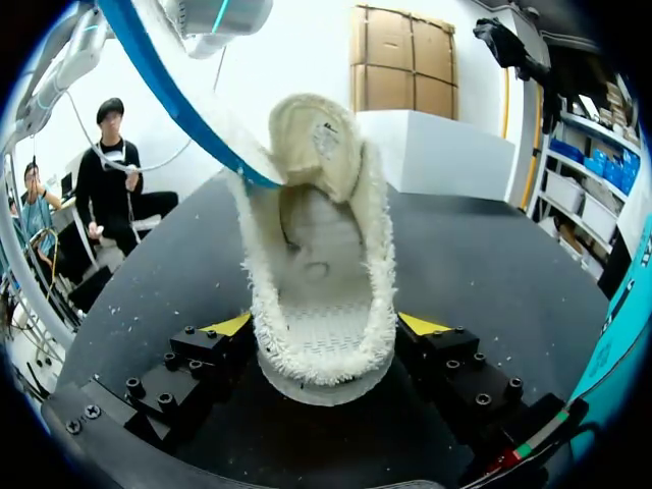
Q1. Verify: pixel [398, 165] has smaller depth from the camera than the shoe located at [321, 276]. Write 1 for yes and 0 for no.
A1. 0

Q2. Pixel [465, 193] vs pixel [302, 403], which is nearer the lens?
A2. Pretty sure it's pixel [302, 403].

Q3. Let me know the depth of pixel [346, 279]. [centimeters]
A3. Maybe 14.6 centimetres.

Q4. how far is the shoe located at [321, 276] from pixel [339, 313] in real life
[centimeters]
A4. Approximately 3.3 centimetres.

